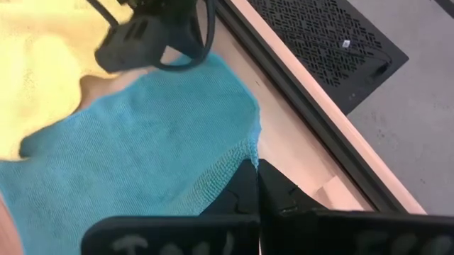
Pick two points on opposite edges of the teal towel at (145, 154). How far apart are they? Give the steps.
True span ≈ 29.7 cm
Endpoints: (8, 208), (258, 110)
Apparent span = √((258 - 8)² + (208 - 110)²) = 269 px
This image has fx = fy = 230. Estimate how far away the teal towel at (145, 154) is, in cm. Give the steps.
Distance from the camera = focal length · true span / apparent span = 230 · 29.7 / 269 = 25.4 cm
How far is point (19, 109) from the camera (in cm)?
26.3
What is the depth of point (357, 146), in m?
0.25
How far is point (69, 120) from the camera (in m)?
0.27
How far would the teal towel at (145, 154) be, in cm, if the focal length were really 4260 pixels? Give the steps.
Distance from the camera = focal length · true span / apparent span = 4260 · 29.7 / 269 = 470.3 cm
